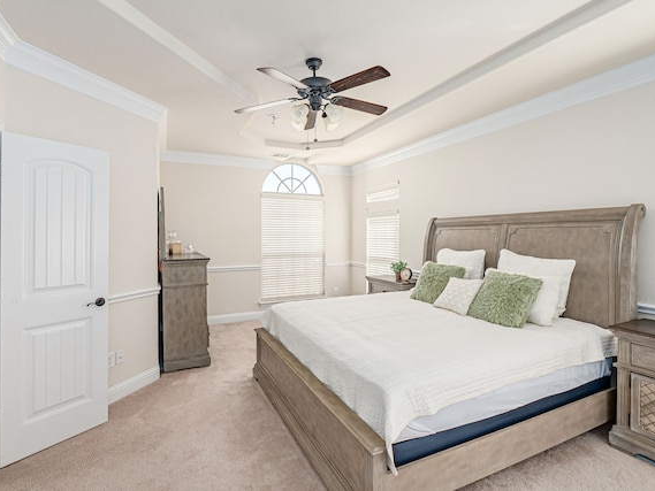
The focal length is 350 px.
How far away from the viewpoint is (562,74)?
285 centimetres

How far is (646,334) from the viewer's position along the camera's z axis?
7.35 feet

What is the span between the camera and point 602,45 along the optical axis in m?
2.43

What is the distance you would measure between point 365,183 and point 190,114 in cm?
330

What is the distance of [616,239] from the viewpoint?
2.73m

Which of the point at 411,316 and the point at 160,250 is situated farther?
the point at 160,250

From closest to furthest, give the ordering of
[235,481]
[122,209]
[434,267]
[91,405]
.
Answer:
[235,481], [91,405], [122,209], [434,267]

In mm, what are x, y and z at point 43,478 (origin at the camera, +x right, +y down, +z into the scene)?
(-1667, 1369, 2011)

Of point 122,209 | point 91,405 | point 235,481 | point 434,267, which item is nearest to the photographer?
point 235,481

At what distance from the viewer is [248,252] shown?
5.73 meters

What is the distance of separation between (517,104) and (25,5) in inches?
152

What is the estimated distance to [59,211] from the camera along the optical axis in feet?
7.84

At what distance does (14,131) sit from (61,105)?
41 centimetres

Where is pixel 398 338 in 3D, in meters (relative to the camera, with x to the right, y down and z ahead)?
(0.46, 0.60, 2.29)

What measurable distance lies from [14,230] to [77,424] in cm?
143

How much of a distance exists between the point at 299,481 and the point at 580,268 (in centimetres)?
268

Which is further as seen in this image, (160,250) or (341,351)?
(160,250)

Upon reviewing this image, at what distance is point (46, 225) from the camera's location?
233 cm

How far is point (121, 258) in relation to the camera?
304cm

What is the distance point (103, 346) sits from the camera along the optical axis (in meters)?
2.63

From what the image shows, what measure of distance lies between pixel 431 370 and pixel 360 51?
228cm

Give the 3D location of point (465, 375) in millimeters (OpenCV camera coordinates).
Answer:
(726, 686, 1873)
